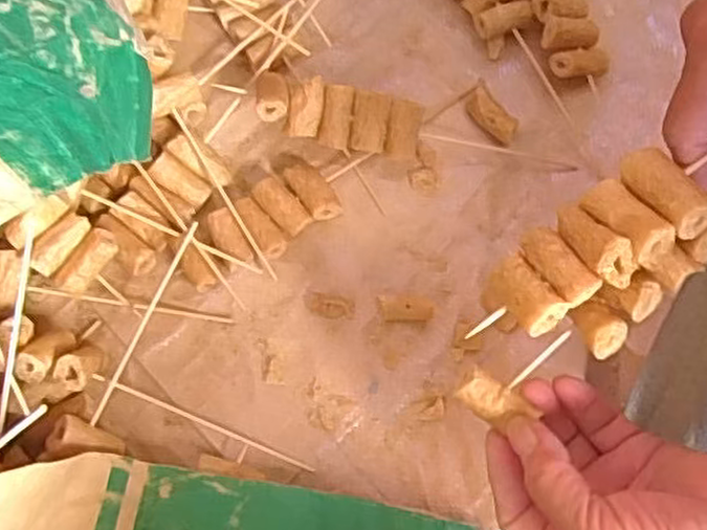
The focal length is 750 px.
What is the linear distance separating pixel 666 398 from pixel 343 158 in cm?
23.8

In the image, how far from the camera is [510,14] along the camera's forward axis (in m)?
0.490

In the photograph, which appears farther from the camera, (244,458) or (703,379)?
(244,458)

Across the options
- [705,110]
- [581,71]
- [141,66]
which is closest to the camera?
[705,110]

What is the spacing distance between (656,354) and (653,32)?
235 millimetres

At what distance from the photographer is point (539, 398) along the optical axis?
343 millimetres

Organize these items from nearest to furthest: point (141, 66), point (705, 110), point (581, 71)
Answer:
point (705, 110), point (141, 66), point (581, 71)

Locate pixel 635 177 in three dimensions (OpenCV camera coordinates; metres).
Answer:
(0.115, -0.036, 0.306)

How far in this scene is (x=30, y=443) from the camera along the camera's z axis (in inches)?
16.76

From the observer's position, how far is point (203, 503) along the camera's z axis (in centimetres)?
40.2

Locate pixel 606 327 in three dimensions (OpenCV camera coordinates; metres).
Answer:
(0.106, 0.026, 0.312)

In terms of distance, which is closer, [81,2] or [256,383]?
[81,2]

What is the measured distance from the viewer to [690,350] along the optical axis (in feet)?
1.255

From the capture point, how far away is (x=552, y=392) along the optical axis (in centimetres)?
34.3

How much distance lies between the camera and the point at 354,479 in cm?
43.6

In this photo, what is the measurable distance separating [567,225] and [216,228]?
0.219m

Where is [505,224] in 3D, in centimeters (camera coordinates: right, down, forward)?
(9.7, -2.6, 47.6)

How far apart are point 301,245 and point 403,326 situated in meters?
0.082

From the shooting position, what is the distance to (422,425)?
44.1 centimetres

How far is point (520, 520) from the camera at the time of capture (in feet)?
1.120

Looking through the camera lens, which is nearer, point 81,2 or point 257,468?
point 81,2

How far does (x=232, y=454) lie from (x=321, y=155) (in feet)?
0.634

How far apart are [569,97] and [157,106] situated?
265 mm
